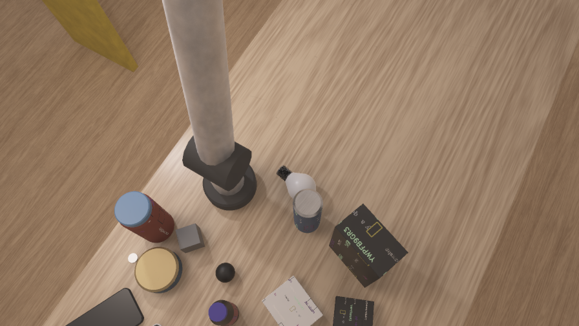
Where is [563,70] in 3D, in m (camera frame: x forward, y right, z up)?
(0.963, 0.636, 0.216)

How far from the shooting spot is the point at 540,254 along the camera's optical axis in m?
1.537

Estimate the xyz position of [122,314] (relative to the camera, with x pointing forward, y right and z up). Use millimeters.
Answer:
(783, -316, -286)

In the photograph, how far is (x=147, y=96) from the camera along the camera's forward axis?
6.025 feet

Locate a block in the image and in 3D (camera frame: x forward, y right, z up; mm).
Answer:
[190, 238], at (800, -192, -145)

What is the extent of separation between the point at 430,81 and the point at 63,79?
164.8cm

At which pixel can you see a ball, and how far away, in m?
[225,272], 0.778 m

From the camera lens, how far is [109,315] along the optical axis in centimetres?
78.3

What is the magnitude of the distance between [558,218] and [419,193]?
105.8cm

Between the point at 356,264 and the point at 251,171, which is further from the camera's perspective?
the point at 251,171

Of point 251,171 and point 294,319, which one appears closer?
point 294,319

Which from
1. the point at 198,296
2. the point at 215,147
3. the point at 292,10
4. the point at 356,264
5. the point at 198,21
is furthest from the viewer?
the point at 292,10

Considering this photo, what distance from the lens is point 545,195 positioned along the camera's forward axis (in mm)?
1620

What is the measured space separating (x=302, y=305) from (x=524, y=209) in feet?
4.003

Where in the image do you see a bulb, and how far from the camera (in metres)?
[295,180], 0.823 metres

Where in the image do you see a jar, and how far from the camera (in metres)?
[144,217], 0.709 metres

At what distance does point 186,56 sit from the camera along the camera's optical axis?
1.587 feet

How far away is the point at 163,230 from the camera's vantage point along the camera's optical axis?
797 millimetres

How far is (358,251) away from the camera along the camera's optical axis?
0.656 metres

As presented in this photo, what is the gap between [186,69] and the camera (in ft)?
1.655

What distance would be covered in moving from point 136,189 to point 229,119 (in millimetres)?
1195
